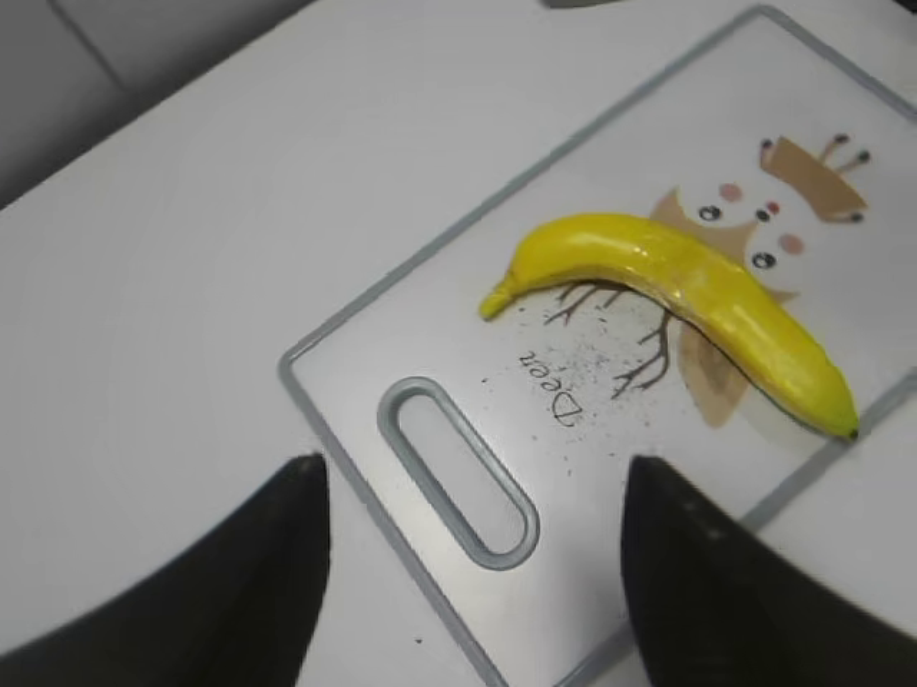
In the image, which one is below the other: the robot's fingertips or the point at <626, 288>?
The robot's fingertips
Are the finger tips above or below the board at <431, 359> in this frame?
Below
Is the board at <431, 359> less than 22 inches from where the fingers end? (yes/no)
Yes
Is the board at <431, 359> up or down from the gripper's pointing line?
Down
